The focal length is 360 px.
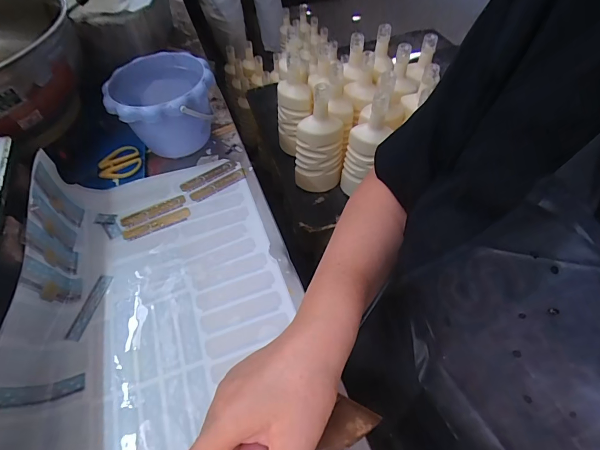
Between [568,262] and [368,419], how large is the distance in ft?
0.532

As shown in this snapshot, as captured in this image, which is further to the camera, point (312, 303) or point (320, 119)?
point (320, 119)

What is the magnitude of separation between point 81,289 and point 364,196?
0.366 metres

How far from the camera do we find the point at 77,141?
56.2 centimetres

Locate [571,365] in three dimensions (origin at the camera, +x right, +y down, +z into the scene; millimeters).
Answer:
(151, 78, 201)

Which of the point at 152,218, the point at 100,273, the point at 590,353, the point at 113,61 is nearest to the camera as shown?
the point at 590,353

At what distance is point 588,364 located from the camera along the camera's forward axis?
7.65 inches

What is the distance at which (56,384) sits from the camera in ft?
1.247

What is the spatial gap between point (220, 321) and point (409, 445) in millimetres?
231

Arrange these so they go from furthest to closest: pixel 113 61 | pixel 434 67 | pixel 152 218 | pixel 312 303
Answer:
1. pixel 434 67
2. pixel 113 61
3. pixel 152 218
4. pixel 312 303

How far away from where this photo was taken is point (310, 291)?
30.2 cm

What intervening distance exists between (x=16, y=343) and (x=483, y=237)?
44.4 cm

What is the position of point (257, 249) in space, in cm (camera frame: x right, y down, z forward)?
(-5.6, 3.2, 47.2)

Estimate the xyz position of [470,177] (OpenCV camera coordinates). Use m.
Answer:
(0.118, -0.033, 0.247)

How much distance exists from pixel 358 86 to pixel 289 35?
0.251 m

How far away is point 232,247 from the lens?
0.478 m

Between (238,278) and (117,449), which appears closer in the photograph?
(117,449)

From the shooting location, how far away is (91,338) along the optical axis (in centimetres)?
41.3

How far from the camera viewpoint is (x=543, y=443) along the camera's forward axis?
0.696ft

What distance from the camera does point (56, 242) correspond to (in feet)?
1.447

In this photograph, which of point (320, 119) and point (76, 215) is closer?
point (76, 215)

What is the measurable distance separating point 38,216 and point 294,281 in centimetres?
30.7

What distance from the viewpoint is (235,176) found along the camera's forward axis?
1.835 feet
